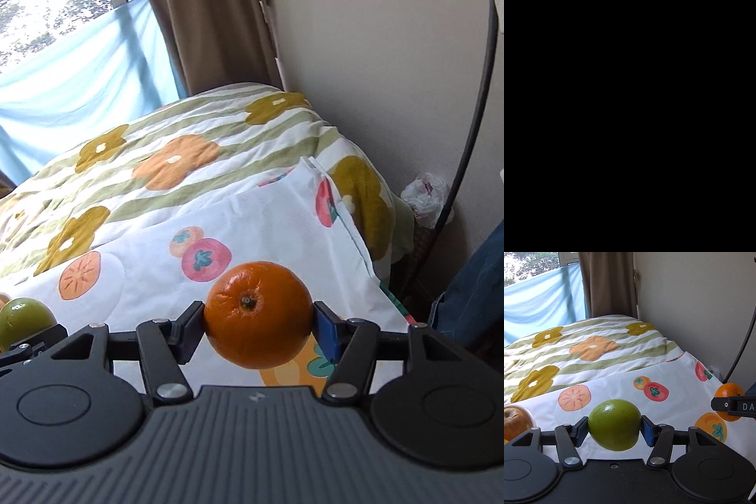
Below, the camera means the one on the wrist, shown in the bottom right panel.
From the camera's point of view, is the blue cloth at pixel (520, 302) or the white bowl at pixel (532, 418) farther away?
The blue cloth
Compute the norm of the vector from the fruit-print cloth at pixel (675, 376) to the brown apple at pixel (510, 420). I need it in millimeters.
402 mm
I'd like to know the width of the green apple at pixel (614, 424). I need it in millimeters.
49 mm
